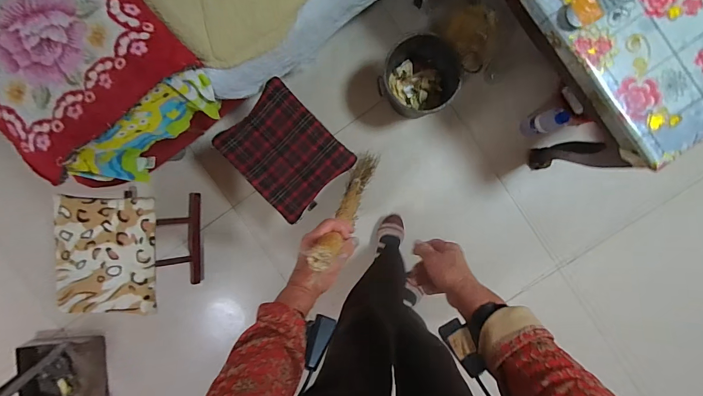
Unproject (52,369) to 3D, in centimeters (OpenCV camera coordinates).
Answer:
(-110.2, 63.4, 134.7)

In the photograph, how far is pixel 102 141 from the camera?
82.3 centimetres

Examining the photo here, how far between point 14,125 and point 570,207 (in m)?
1.495

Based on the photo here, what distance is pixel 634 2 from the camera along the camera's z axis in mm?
650

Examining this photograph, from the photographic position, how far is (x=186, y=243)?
132.5 centimetres

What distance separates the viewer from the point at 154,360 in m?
1.522

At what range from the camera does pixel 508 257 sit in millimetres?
1170

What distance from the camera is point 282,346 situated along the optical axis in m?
0.447

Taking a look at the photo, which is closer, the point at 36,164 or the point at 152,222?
the point at 36,164

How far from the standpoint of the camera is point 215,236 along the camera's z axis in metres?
1.335

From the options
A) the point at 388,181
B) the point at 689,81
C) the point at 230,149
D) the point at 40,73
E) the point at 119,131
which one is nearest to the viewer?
the point at 689,81

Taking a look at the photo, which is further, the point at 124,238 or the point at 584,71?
the point at 124,238

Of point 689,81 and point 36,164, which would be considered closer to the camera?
point 689,81

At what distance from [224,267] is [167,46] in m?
0.844

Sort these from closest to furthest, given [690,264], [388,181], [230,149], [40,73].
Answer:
[40,73], [230,149], [388,181], [690,264]

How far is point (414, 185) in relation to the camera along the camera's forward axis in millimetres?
1160

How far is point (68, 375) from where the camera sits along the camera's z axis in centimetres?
139.4

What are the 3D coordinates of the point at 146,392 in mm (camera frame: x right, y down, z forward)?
(-865, 823, 1531)

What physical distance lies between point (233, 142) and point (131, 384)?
118.9cm

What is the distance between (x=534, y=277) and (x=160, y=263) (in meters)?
1.267

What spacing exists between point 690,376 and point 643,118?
4.971 feet

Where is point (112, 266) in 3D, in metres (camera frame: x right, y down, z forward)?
(-0.687, 0.197, 1.053)

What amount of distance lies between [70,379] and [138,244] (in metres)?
0.835
